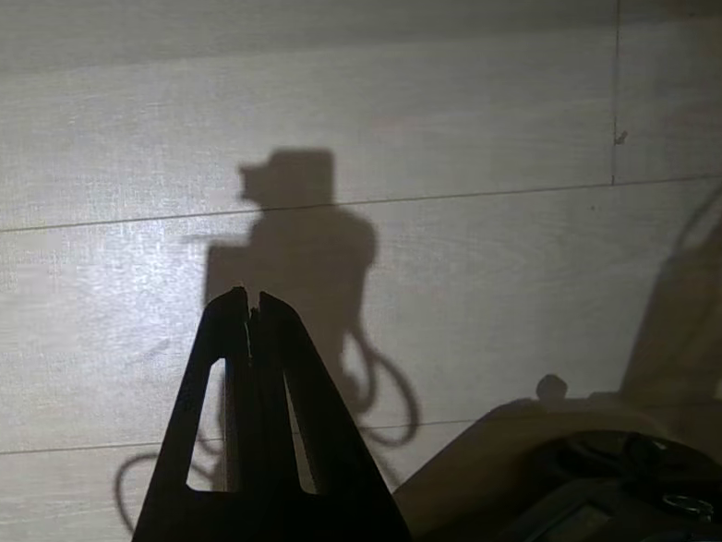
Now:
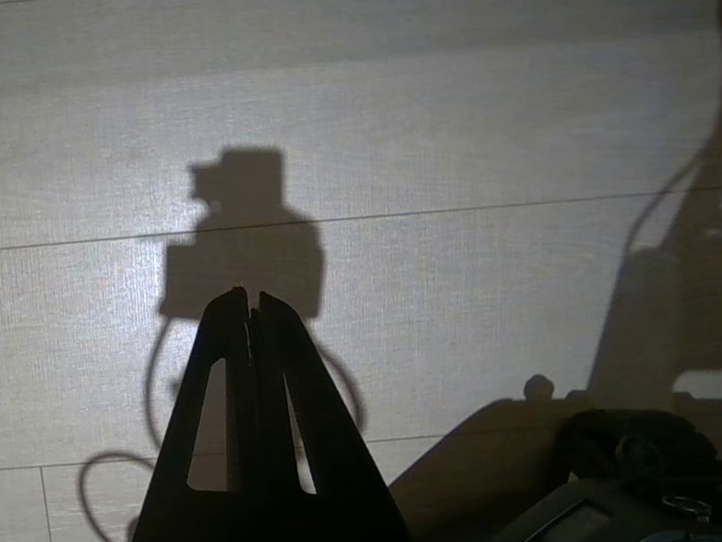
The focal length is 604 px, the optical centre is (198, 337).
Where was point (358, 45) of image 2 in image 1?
[198, 44]
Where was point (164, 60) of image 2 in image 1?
[7, 57]
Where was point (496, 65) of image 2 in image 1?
[336, 64]
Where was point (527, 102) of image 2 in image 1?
[369, 102]
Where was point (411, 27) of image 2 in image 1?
[250, 26]
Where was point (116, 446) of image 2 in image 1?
out of view
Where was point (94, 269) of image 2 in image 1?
out of view
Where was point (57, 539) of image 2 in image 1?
out of view
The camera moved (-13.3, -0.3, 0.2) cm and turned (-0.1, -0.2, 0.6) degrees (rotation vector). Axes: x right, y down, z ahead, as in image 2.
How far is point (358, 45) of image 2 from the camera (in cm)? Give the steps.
Match in image 1: (198, 44)
Lens distortion: small
Corrected for the turn = (198, 44) rotated by (0.1, 0.2, -0.6) degrees = (197, 43)
Disparity in x = 197 - 358 = -161 px
Pixels from centre = 197 - 198 = -1 px
Depth = (focal length * move right - pixels from centre * move ahead) / disparity = (604 * (-13.3) - (-1) * 0.2) / (-161) = (-8033.2 - (-0.2)) / (-161) = -8033 / (-161) = 49.9 cm
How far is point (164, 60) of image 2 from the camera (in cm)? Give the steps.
Match in image 1: (7, 57)
Lens distortion: small
Corrected for the turn = (7, 57) rotated by (0.1, 0.2, -0.6) degrees = (6, 58)
Disparity in x = 6 - 164 = -158 px
Pixels from centre = 6 - 198 = -192 px
Depth = (focal length * move right - pixels from centre * move ahead) / disparity = (604 * (-13.3) - (-192) * 0.2) / (-158) = (-8033.2 - (-38.4)) / (-158) = -7994.8 / (-158) = 50.6 cm
